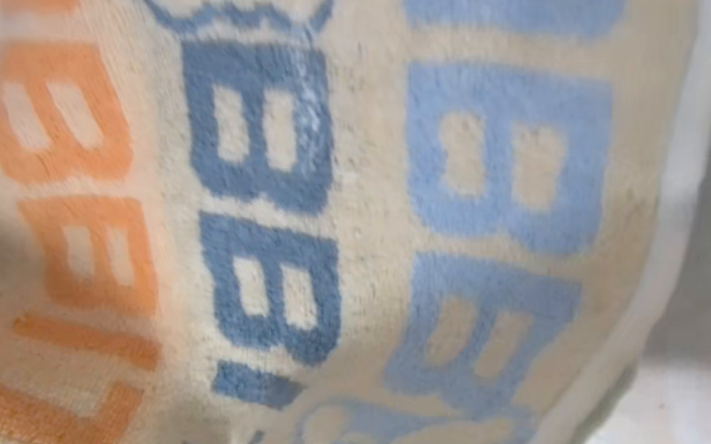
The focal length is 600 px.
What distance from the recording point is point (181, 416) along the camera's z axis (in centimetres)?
16.8

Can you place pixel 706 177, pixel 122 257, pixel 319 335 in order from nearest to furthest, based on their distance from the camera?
pixel 706 177, pixel 319 335, pixel 122 257

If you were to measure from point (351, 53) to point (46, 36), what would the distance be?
0.083 metres

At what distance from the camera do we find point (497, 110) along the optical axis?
0.116 m

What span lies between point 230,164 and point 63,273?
2.84 inches

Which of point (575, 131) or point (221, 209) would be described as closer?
point (575, 131)

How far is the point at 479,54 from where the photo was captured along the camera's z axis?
0.115 metres

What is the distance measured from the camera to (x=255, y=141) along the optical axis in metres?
0.145

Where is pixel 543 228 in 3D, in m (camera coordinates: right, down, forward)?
(0.038, 0.002, 0.117)

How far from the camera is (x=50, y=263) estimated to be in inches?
7.49

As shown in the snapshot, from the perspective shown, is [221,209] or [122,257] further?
[122,257]

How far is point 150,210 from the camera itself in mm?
166

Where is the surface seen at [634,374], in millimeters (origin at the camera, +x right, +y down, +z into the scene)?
(61, 31, 119)

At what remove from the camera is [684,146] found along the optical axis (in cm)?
10.3

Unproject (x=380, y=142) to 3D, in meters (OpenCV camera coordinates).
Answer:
(0.006, -0.015, 0.130)

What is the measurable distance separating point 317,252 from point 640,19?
0.271 feet

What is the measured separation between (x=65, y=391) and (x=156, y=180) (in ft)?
0.193

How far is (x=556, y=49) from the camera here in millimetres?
109

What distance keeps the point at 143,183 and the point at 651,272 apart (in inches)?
4.90

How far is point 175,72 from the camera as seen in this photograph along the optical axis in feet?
0.494

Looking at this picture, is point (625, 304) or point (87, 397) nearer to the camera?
point (625, 304)

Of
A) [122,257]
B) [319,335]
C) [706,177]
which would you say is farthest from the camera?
[122,257]

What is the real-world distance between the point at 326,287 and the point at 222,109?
4.4 cm
